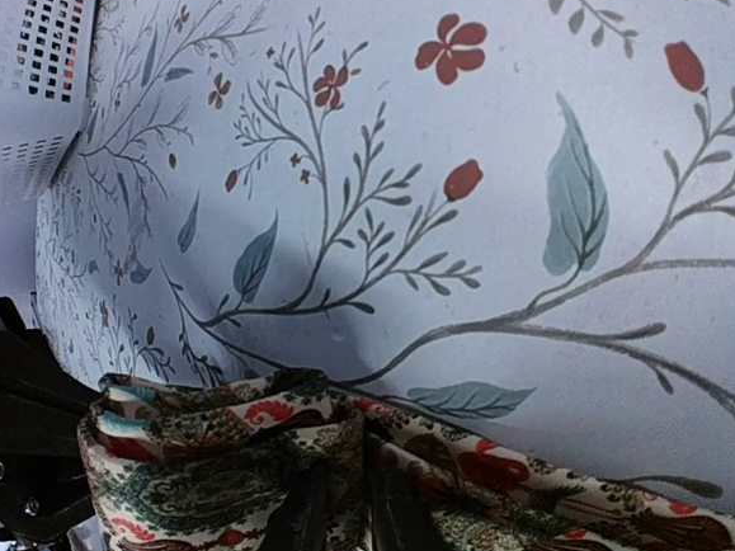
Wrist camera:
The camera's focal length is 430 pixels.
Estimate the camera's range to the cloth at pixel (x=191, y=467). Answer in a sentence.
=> Looking through the camera, the cloth at pixel (x=191, y=467) is about 7.8 centimeters away.
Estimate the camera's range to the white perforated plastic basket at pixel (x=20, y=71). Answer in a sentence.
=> Looking through the camera, the white perforated plastic basket is about 22.0 centimeters away.
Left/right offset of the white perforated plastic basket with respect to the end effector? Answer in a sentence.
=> The off-center distance of the white perforated plastic basket from the gripper centerline is 22.2 centimeters to the left.
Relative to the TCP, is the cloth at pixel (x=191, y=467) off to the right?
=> No.
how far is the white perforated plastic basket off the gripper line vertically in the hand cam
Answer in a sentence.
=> In the tool frame, the up-or-down offset from the tool line to the white perforated plastic basket is 11.2 centimeters up.
